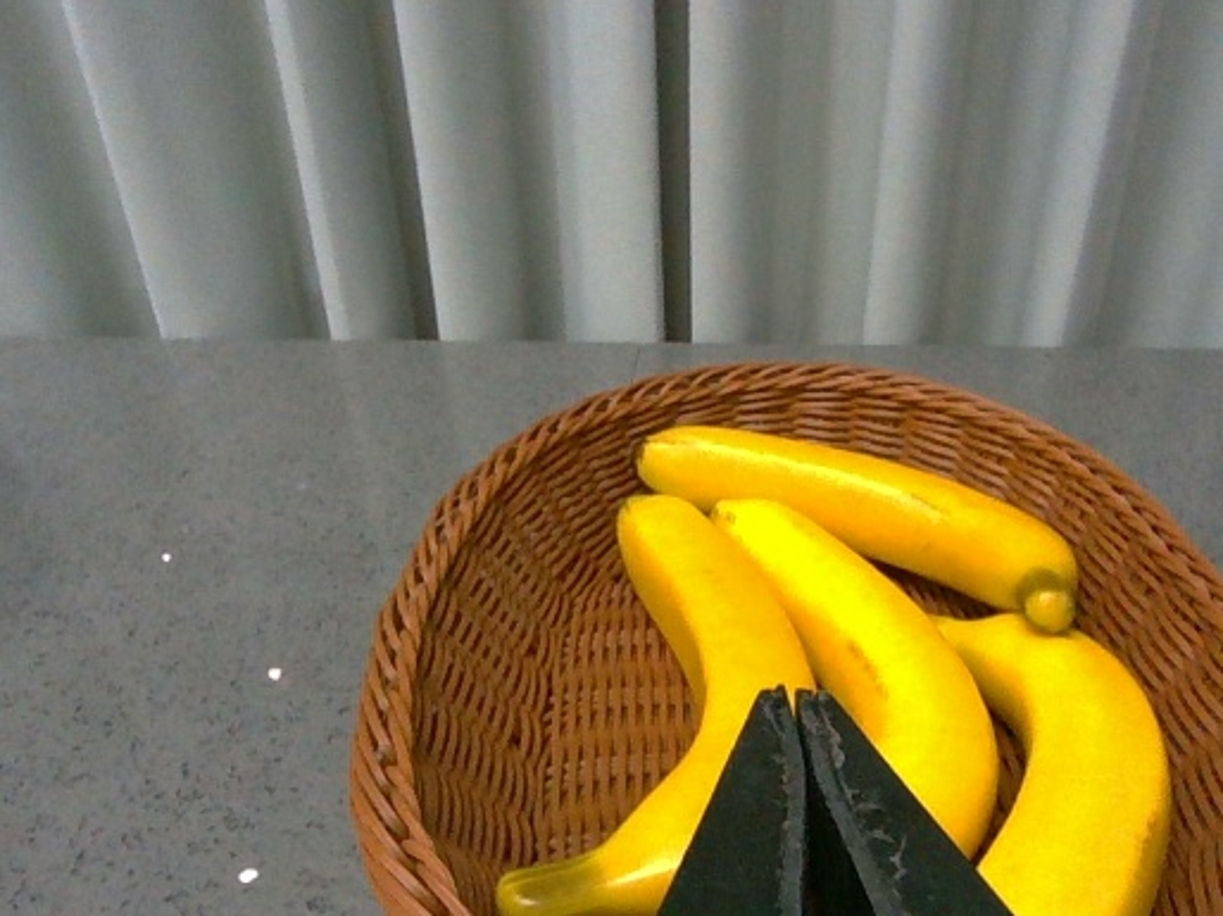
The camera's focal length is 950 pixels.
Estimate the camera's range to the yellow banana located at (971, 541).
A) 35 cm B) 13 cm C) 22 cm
A) 35 cm
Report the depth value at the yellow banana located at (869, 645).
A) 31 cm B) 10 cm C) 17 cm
A) 31 cm
